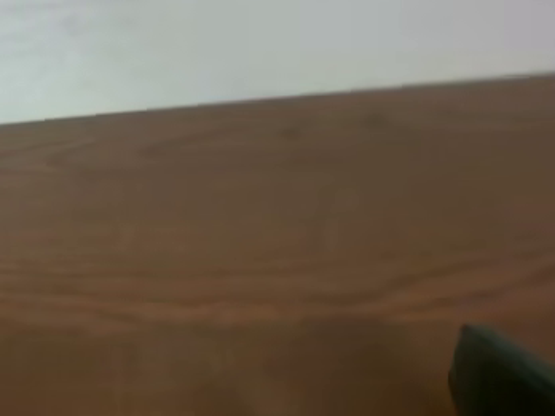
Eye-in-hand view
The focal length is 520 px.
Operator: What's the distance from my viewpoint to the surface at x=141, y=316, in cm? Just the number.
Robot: 32.9
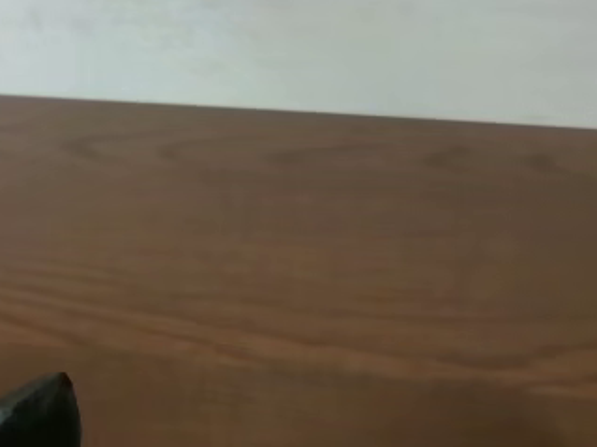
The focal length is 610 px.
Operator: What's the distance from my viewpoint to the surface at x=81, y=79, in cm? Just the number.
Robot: 64.4
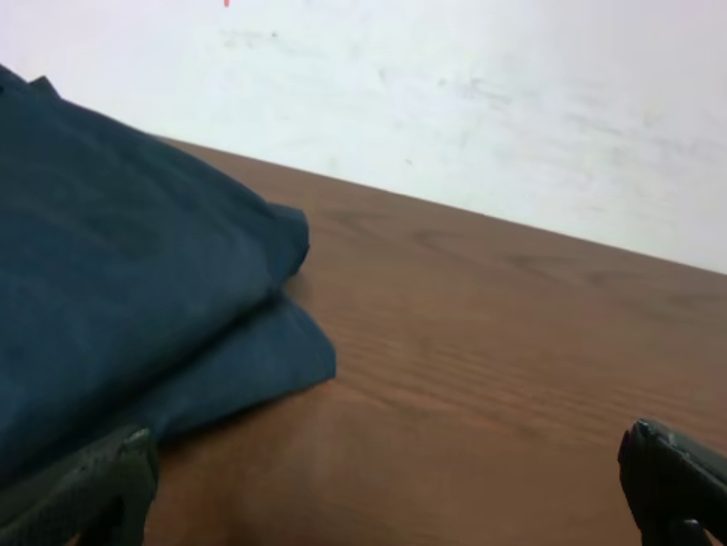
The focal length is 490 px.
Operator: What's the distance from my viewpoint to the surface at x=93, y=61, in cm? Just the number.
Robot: 54.7
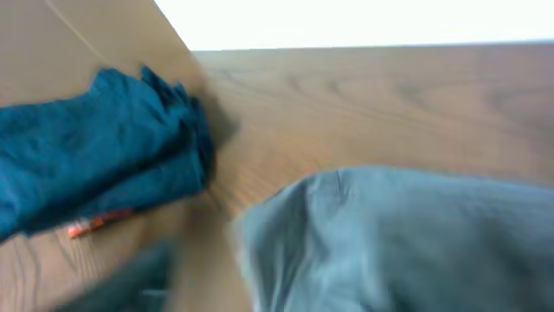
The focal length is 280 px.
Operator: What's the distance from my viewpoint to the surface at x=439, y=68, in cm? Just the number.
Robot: 32.7
